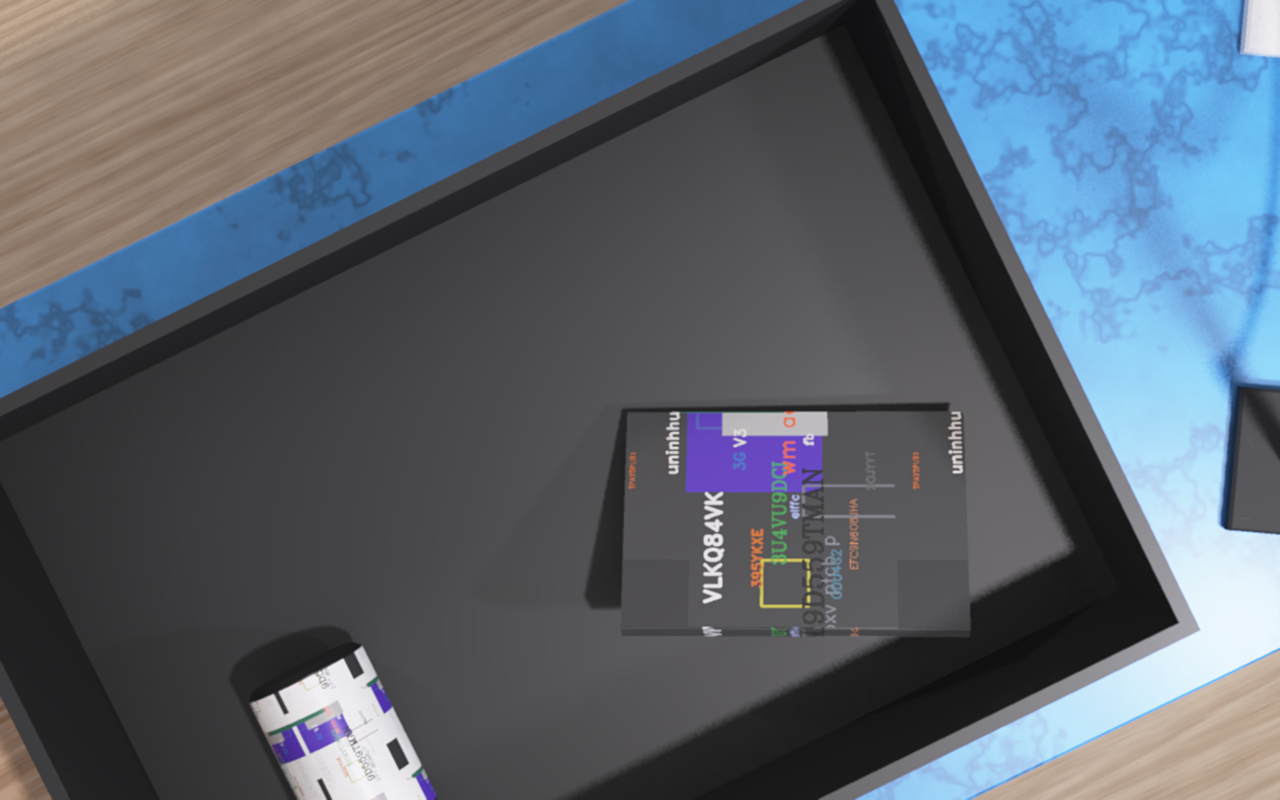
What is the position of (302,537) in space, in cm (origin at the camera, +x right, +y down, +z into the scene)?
(-20.6, 8.4, 150.6)

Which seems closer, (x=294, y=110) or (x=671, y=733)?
(x=671, y=733)

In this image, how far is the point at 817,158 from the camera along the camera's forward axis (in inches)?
58.99

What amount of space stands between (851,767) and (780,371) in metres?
0.26

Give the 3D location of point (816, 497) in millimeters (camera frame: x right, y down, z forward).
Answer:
(104, 58, 1460)

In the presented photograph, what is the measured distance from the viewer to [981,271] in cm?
143.0

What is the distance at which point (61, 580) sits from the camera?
4.943ft

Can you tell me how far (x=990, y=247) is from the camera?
135.3 cm

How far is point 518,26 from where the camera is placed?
2.20 meters

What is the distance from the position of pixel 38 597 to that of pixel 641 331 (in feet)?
1.29

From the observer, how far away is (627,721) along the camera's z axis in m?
1.51

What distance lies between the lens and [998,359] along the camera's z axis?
1.50m

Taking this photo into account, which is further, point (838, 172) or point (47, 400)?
point (838, 172)

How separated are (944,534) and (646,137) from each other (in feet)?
0.98

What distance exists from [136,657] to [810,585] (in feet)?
1.36

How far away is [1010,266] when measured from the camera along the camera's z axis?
1333 millimetres

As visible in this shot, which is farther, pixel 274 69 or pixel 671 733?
pixel 274 69
